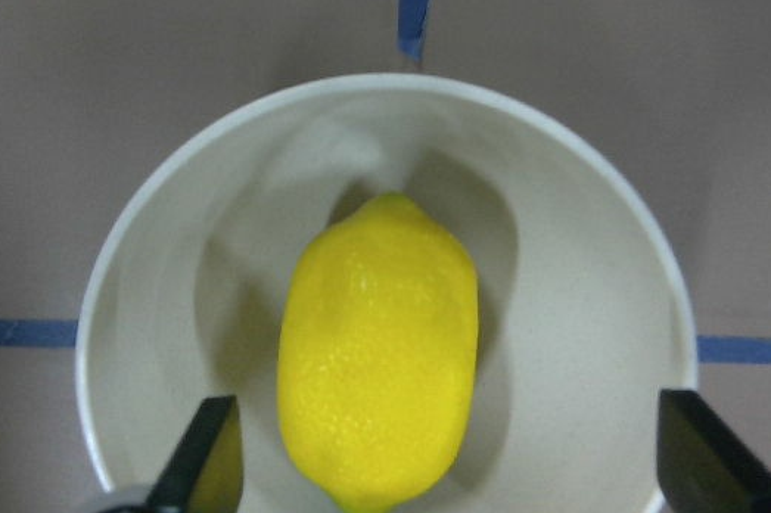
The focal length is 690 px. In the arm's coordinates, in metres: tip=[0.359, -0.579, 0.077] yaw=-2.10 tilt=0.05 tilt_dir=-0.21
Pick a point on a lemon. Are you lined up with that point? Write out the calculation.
Lemon: pixel (376, 375)
Going straight down, the gripper lands at: (440, 374)
Error right in the image ≈ -0.017 m
Error up in the image ≈ 0.002 m
Image right, in the arm's axes = (cos(yaw), sin(yaw)) = (cos(-2.10), sin(-2.10)) = (-0.505, -0.863)
Image up, in the arm's axes = (-sin(yaw), cos(yaw)) = (0.863, -0.505)
Move = error right * image right + error up * image up = -0.017 * (-0.505, -0.863) + 0.002 * (0.863, -0.505) = (0.010, 0.014) m
Goal = tip + move = (0.359, -0.579) + (0.010, 0.014) = (0.369, -0.565) m
Distance to move = sqrt(0.010^2 + 0.014^2) = 0.017 m
Lined up (within 0.02 m)? 0.017 < 0.02, so yes
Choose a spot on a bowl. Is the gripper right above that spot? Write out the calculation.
Bowl: pixel (585, 316)
Going straight down, the gripper lands at: (440, 374)
Error right in the image ≈ 0.044 m
Error up in the image ≈ 0.007 m
Image right, in the arm's axes = (cos(yaw), sin(yaw)) = (cos(-2.10), sin(-2.10)) = (-0.505, -0.863)
Image up, in the arm's axes = (-sin(yaw), cos(yaw)) = (0.863, -0.505)
Move = error right * image right + error up * image up = 0.044 * (-0.505, -0.863) + 0.007 * (0.863, -0.505) = (-0.016, -0.042) m
Goal = tip + move = (0.359, -0.579) + (-0.016, -0.042) = (0.343, -0.621) m
Distance to move = sqrt((-0.016)^2 + (-0.042)^2) = 0.045 m
Lined up (within 0.02 m)? 0.045 >= 0.02, so no
